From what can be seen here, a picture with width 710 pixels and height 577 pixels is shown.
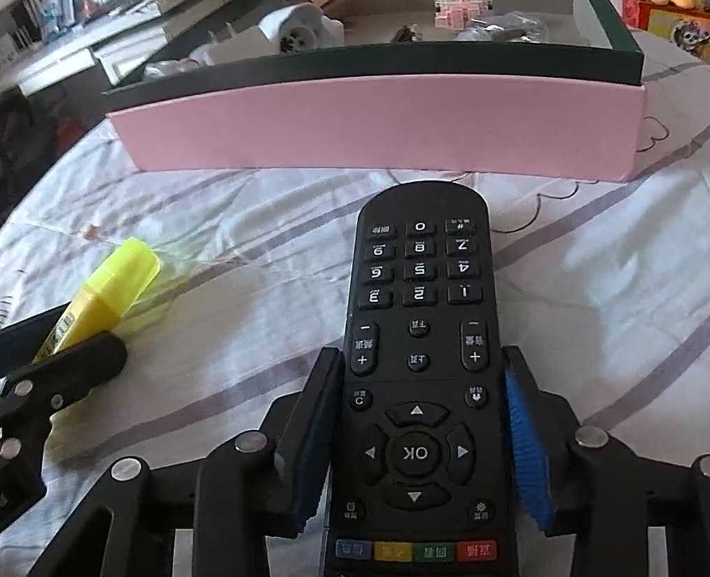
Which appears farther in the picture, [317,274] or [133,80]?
[133,80]

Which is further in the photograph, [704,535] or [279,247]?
[279,247]

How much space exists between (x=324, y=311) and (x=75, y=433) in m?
0.11

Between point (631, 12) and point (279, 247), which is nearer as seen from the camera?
point (279, 247)

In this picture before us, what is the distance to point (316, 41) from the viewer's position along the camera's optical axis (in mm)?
234

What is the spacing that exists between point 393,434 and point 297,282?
0.07m

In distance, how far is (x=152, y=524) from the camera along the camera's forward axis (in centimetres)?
6.7

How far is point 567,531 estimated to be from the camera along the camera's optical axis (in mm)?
62

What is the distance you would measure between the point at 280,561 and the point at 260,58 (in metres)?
0.18

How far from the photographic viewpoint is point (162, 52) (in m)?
0.24

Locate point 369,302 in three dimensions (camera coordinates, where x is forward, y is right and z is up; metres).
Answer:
(0.122, 0.004, -0.004)

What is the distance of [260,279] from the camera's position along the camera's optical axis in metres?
0.16

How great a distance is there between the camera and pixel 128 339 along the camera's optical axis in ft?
0.52

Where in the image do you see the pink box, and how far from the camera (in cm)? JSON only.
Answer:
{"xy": [384, 122], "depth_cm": 16.7}

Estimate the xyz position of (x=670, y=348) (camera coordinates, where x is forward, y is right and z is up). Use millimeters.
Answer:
(101, 91, -20)

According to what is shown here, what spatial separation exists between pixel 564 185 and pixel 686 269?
0.06 metres

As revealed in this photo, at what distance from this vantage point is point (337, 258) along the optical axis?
0.16m

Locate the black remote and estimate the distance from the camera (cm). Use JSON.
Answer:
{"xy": [419, 402], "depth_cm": 10.1}

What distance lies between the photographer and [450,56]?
5.38 inches
